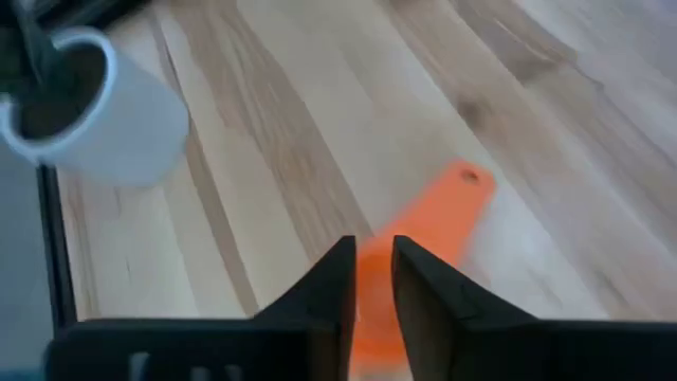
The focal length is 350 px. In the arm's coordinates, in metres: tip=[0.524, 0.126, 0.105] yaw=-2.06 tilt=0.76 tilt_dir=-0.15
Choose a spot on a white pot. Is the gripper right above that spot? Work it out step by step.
White pot: pixel (121, 144)
Where the gripper would land: (412, 280)
Gap right in the image ~ -0.188 m
Gap up in the image ~ 0.090 m
Image right, in the arm's axes = (cos(yaw), sin(yaw)) = (cos(-2.06), sin(-2.06)) = (-0.470, -0.883)
Image up, in the arm's axes = (-sin(yaw), cos(yaw)) = (0.883, -0.470)
Move = gap right * image right + gap up * image up = -0.188 * (-0.470, -0.883) + 0.090 * (0.883, -0.470) = (0.168, 0.124) m
New position = tip + move = (0.524, 0.126) + (0.168, 0.124) = (0.692, 0.250) m
Distance to move = sqrt(0.168**2 + 0.124**2) = 0.209 m
Lined up (within 0.02 m)? 0.209 >= 0.02, so no
